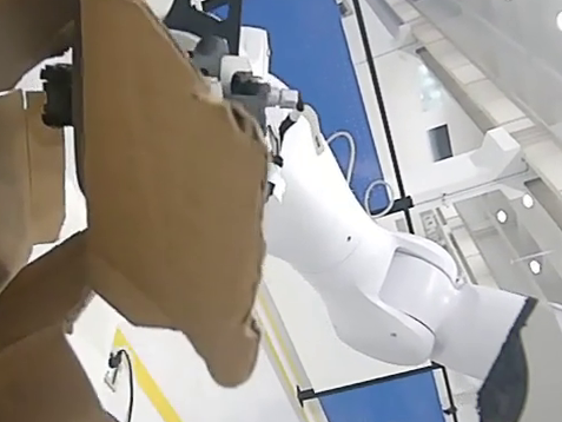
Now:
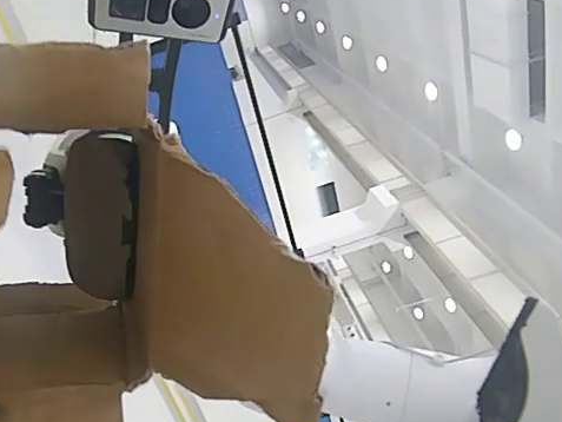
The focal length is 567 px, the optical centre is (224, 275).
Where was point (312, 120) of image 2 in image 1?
[426, 57]
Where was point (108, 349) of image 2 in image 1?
moved
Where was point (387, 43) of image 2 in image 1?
out of view
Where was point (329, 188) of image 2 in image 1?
[442, 130]
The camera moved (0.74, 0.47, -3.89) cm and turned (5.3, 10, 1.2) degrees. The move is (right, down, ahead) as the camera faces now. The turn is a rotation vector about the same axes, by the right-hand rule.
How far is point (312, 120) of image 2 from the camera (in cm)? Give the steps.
Same point in image 1: (426, 57)
Lens distortion: small
With the camera's turn undone = (426, 57) rotated by (-5.3, -10, -1.2) degrees = (312, 120)
Disparity in x = 312 - 312 = 0 px, too small to triangulate
Depth by eye ≈ 709.0 cm
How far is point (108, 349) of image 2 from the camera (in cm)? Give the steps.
Same point in image 1: it moved, so can't triangulate
Depth by eye ≈ 16.3 cm
